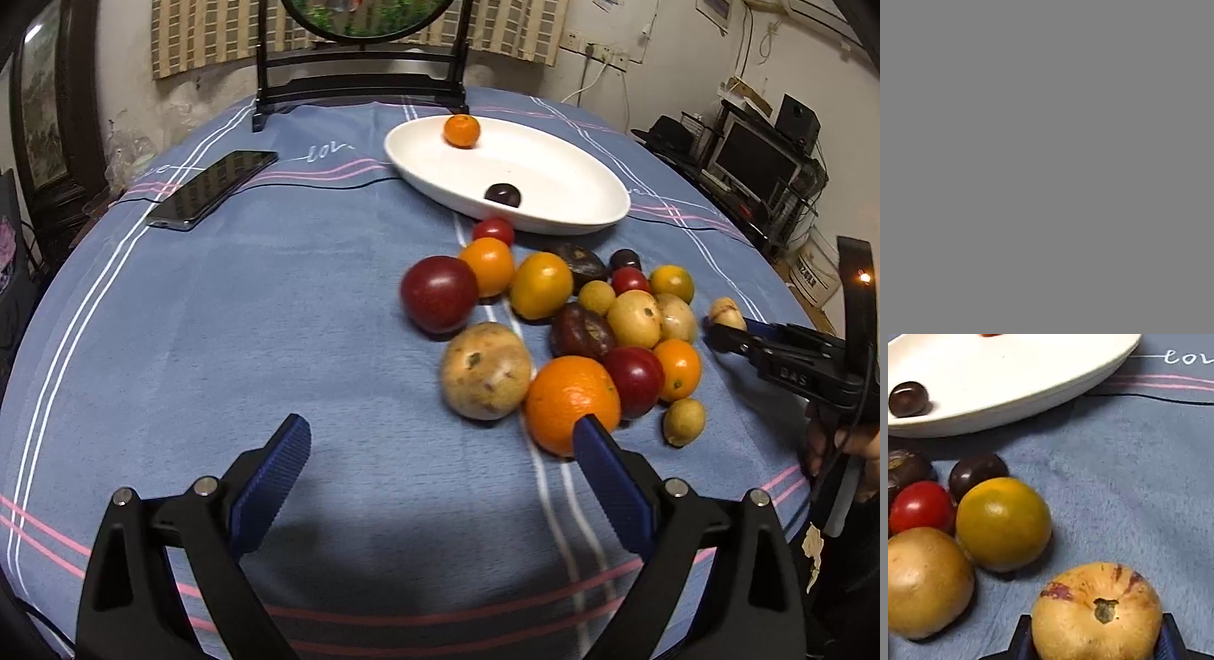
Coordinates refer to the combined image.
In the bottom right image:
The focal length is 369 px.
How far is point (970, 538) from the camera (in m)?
0.14
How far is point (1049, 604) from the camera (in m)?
0.10
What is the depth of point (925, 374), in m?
0.29
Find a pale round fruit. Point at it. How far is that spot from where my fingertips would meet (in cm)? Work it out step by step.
Where the fingertips would meet: at (1102, 633), depth ~ 12.9 cm
Pale round fruit: at (1097, 625), depth ~ 10.1 cm
Forward = object depth - fingertip depth = 10.1 - 12.9 = -2.8 cm
Right of the fingertips ~ -0.2 cm
Down from the fingertips ~ -1.0 cm
Straight-line distance = sqrt(forward**2 + right**2 + down**2) = sqrt((-2.8)**2 + (-0.2)**2 + (-1.0)**2) = 3.0 cm
